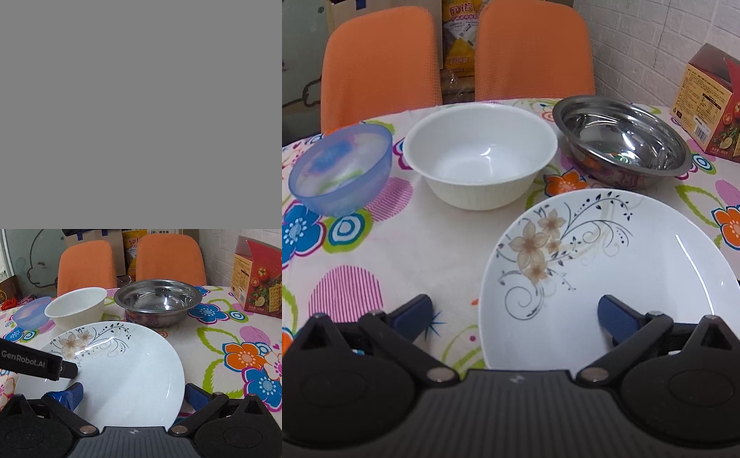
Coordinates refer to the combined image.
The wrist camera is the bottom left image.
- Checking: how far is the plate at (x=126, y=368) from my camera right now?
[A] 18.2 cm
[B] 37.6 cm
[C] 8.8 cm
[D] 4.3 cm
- A
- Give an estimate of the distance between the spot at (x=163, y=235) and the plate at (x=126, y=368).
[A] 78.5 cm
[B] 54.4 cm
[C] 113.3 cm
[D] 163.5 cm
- A
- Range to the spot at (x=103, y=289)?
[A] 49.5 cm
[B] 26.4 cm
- B
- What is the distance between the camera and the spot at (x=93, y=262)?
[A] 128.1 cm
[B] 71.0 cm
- B
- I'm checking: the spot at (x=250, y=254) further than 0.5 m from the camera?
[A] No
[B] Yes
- A
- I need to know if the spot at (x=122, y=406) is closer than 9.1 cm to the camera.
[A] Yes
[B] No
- B
